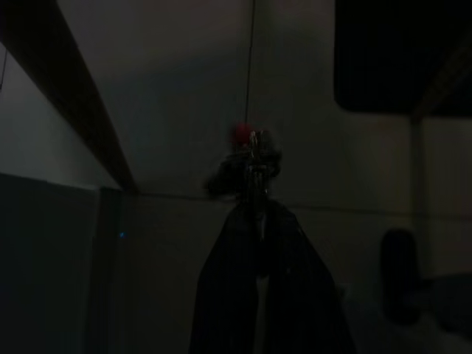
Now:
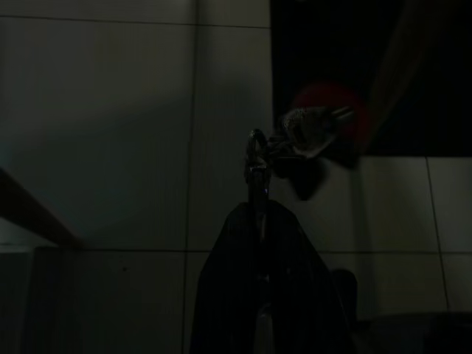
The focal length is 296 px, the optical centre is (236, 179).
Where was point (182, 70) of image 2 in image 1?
[241, 16]
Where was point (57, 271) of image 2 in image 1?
[116, 212]
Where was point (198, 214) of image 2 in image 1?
hidden
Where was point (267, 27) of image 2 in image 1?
out of view
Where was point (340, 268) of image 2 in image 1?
[395, 227]
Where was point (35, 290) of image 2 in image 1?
[100, 228]
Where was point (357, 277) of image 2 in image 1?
[411, 238]
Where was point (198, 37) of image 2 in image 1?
out of view
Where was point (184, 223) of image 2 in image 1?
hidden
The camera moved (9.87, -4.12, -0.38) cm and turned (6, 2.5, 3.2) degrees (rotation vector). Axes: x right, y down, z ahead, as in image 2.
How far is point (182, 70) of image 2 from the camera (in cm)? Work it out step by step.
In image 1: (241, 16)
Lens distortion: small
With the camera's turn undone = (241, 16) rotated by (-6, -2.5, -3.2) degrees = (220, 55)
Shift in x = 220 - 182 = 38 px
Pixels from centre = 220 - 236 = -16 px
Depth = (focal length * move right - pixels from centre * move ahead) / shift = (296 * 9.87 - (-16) * (-0.38)) / 38 = (2921.52 - 6.08) / 38 = 2915.44 / 38 = 76.7 cm
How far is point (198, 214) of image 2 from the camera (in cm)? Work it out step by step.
In image 1: hidden, so can't triangulate
Depth ≈ 67.1 cm
